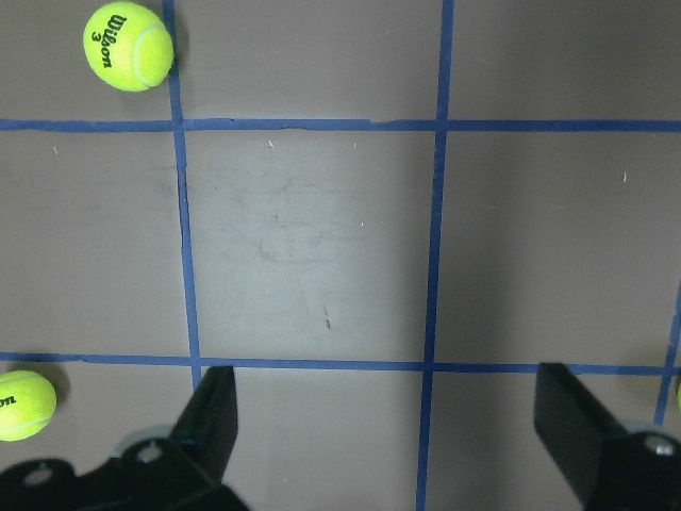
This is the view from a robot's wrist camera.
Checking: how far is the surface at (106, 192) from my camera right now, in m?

around 0.471 meters

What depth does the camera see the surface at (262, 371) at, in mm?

around 514 millimeters

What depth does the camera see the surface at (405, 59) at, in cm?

around 43.2 centimeters

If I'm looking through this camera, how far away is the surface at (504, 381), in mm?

around 507 millimeters

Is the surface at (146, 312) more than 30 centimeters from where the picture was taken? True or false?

true

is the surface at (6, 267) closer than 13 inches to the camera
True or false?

false

